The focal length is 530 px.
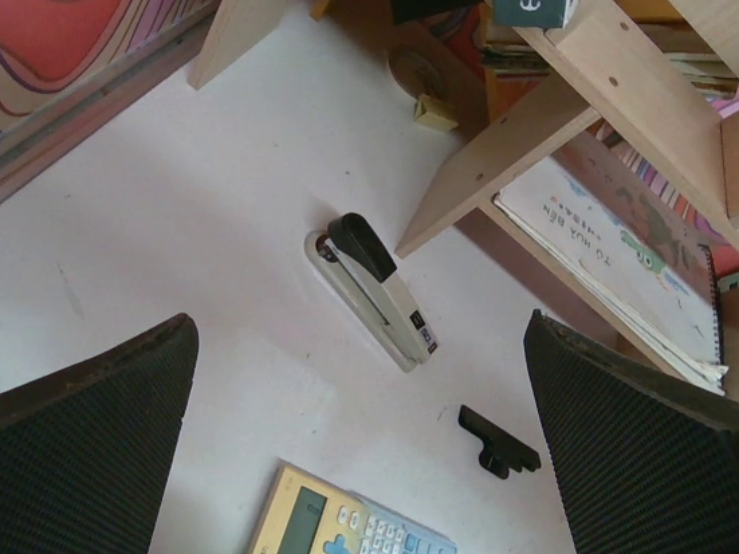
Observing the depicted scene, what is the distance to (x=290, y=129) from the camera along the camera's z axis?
51.9 cm

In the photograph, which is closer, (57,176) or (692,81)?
(57,176)

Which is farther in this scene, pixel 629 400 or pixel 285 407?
pixel 285 407

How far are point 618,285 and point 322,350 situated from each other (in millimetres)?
268

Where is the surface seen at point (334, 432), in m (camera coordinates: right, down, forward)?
(-0.028, 0.123, 0.422)

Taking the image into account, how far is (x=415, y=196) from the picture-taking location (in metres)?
0.58

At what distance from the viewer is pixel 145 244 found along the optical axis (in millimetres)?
397

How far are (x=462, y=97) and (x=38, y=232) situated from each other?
0.53 m

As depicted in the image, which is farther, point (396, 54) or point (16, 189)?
point (396, 54)

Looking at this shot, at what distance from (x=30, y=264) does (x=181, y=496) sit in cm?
18.5

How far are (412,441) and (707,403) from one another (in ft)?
1.28

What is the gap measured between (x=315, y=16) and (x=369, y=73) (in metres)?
0.09

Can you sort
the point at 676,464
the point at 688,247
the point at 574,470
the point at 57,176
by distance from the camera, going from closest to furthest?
the point at 676,464, the point at 574,470, the point at 57,176, the point at 688,247

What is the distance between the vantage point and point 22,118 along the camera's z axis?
0.43 m

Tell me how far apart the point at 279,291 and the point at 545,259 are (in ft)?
0.75

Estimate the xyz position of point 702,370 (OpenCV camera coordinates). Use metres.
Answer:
(0.307, 0.087, 0.487)

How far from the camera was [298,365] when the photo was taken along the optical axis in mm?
427

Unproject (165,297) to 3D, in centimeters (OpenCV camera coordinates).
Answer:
(-15.2, 1.5, 39.1)

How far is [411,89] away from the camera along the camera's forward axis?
640 mm

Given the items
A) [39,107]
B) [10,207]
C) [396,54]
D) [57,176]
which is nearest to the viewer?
[10,207]

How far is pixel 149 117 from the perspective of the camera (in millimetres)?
441

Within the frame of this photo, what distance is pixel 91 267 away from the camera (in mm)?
370

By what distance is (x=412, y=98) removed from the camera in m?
0.64
